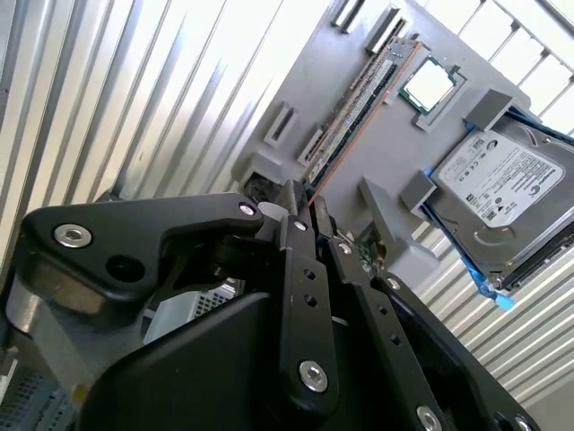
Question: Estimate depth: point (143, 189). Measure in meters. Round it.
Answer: 0.37 meters

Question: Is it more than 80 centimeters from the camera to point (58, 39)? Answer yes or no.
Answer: no

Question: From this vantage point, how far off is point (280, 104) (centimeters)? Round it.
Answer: 33 centimeters

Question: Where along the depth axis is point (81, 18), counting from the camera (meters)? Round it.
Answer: 0.29 meters

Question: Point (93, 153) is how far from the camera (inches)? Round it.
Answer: 14 inches

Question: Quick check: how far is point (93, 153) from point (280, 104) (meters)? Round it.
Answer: 0.19 meters

